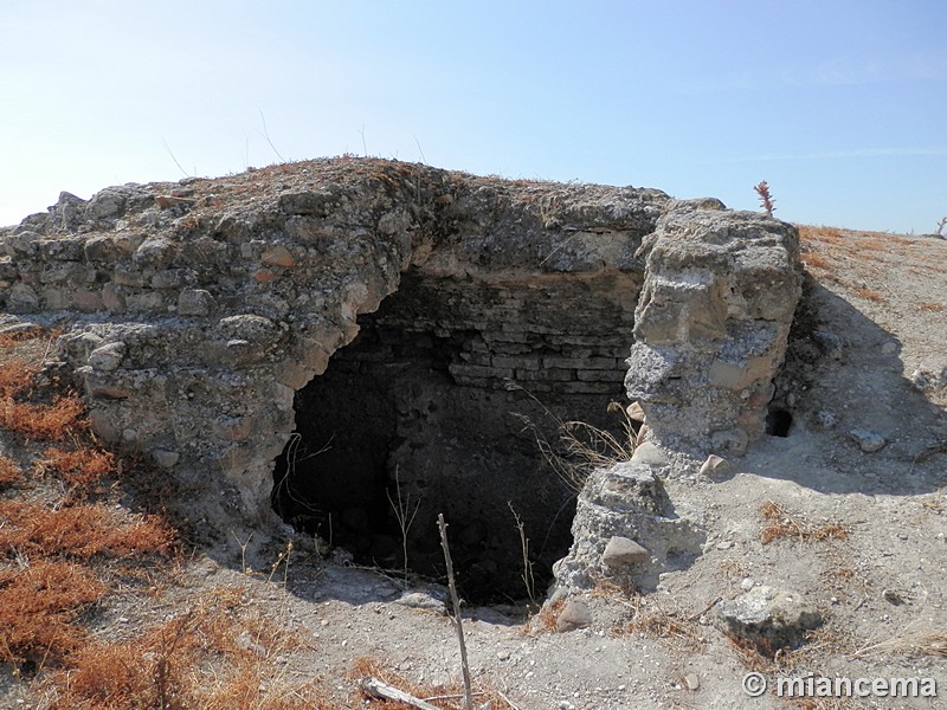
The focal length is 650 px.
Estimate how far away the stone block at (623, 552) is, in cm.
387.9
